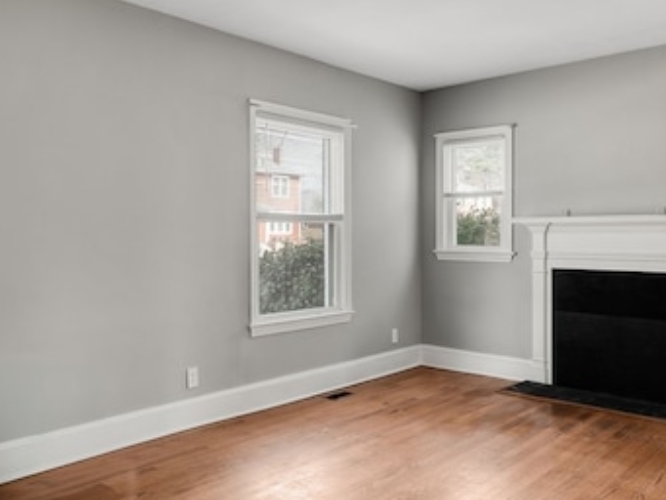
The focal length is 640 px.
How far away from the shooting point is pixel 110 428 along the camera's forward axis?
12.0 feet

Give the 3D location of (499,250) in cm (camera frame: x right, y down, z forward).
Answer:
(144, 0, 576)

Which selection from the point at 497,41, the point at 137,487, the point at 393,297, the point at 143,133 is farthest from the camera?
the point at 393,297

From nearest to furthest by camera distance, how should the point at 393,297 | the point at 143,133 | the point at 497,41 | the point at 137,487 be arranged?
the point at 137,487 → the point at 143,133 → the point at 497,41 → the point at 393,297

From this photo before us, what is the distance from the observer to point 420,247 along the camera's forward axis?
627 centimetres

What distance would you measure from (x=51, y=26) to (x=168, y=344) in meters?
2.01

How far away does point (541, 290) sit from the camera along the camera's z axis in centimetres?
547

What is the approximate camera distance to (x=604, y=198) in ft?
17.2

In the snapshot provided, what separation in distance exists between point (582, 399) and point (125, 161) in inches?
147

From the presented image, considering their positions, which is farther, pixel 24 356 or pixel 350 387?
pixel 350 387

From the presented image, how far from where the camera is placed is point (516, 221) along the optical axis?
218 inches

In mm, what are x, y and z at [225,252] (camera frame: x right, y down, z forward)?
(-751, 16, 4372)

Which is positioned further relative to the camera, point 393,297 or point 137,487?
point 393,297

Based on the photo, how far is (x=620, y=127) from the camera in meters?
5.12

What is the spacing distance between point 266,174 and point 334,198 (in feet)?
2.60

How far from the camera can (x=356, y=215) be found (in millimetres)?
5514

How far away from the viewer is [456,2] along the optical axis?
12.8ft

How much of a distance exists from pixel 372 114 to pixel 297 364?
2.29 meters

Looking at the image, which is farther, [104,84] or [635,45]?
[635,45]

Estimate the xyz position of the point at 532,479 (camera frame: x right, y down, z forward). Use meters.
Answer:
(1.02, 1.18, 3.44)

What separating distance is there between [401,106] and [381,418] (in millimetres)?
2977

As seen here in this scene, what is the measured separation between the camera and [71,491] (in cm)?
312

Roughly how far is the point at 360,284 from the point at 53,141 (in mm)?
2935
